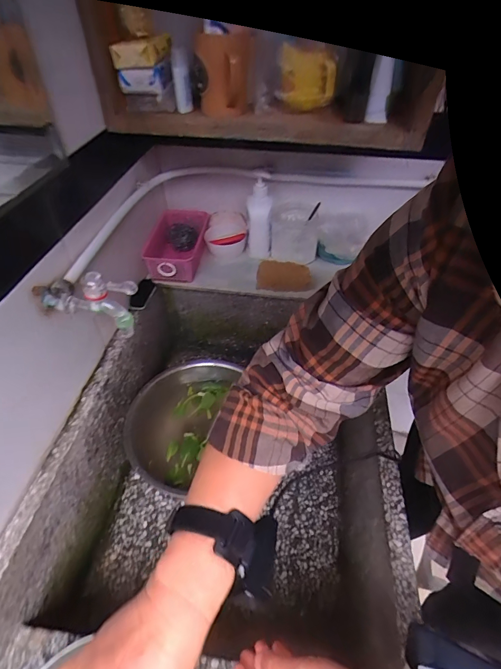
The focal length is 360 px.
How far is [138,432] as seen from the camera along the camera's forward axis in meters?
0.688

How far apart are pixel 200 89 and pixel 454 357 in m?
0.568

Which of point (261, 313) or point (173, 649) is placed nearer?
point (173, 649)

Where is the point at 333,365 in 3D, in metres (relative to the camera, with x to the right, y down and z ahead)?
(0.070, 0.027, 0.310)

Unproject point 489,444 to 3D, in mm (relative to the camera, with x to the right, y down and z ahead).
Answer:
(172, 79, 262)

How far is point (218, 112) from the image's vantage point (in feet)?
1.873

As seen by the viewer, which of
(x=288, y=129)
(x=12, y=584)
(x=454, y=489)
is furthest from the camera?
(x=288, y=129)

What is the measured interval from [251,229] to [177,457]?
48.9cm

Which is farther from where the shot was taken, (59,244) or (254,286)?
(254,286)

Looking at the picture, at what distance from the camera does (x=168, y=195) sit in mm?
769

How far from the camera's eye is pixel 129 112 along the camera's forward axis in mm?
546

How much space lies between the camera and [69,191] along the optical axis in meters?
0.524

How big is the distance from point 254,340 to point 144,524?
45.3cm

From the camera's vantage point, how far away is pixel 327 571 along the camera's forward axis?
0.598 m

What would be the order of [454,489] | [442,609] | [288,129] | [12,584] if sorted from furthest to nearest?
[442,609] > [288,129] > [12,584] > [454,489]

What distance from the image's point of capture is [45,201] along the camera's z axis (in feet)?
1.518

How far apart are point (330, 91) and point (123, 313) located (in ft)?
1.538

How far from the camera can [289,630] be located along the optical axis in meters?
0.538

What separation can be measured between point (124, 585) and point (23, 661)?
180mm

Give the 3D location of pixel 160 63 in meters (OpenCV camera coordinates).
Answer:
(-0.139, -0.420, 0.565)

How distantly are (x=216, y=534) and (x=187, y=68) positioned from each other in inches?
25.02

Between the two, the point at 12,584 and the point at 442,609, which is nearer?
the point at 12,584

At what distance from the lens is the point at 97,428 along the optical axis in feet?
1.924
